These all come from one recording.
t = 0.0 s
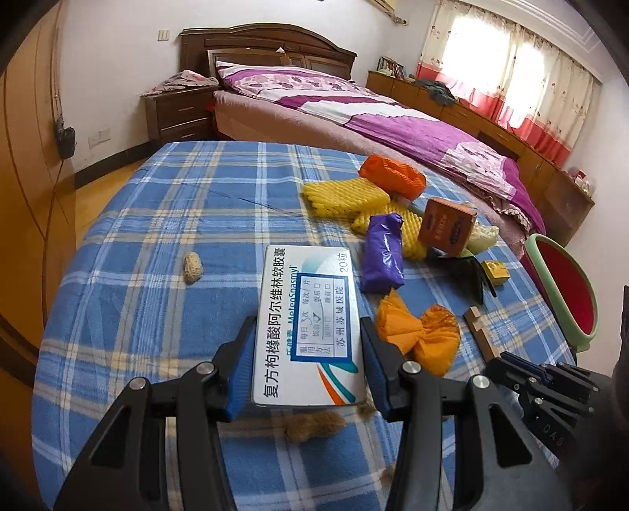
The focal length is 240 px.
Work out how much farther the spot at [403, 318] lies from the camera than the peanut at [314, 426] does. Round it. 5 cm
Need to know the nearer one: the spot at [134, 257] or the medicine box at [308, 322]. The medicine box at [308, 322]
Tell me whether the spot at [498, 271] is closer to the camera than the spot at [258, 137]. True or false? True
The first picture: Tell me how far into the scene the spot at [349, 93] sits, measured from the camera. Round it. 160 cm
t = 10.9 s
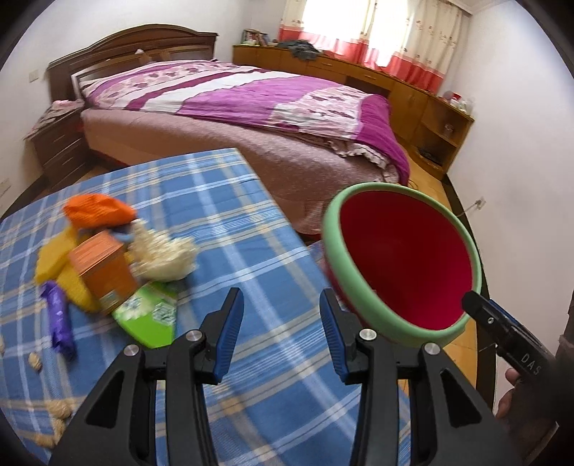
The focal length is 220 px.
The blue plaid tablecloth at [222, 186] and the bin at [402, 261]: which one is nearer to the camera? The blue plaid tablecloth
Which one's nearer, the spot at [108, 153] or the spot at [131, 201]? The spot at [131, 201]
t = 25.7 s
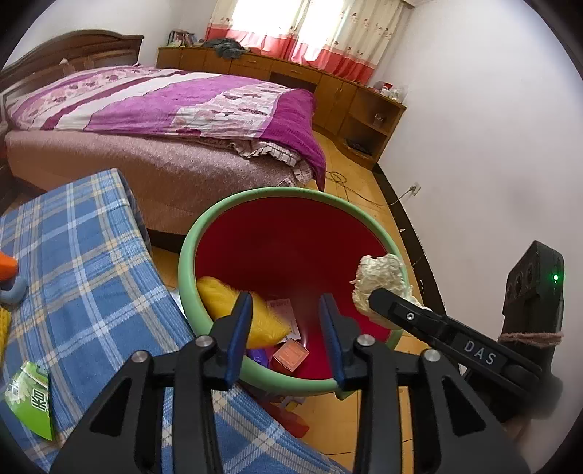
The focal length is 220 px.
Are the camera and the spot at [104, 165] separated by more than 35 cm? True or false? True
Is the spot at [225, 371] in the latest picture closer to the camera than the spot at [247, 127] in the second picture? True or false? True
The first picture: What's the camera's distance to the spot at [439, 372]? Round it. 13 cm
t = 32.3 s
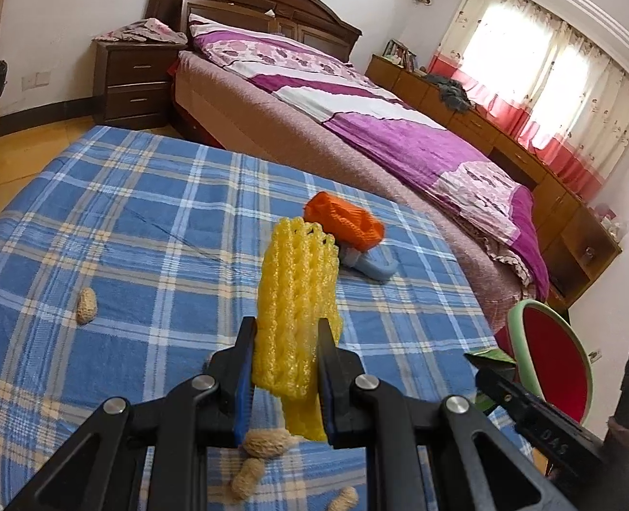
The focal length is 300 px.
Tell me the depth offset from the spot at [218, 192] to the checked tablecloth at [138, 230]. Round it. -8 cm
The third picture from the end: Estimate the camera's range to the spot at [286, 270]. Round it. 22 cm
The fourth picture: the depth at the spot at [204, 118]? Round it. 123 cm
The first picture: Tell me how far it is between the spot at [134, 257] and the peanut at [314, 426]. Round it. 19 cm
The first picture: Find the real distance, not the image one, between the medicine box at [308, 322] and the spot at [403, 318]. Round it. 8 cm
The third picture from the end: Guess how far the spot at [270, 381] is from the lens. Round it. 15 cm
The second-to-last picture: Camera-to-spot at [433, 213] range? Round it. 118 cm
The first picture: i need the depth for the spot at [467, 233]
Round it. 19 cm
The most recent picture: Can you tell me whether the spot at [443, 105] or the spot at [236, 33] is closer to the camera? The spot at [236, 33]
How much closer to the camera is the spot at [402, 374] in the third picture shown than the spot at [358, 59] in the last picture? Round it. 273 cm
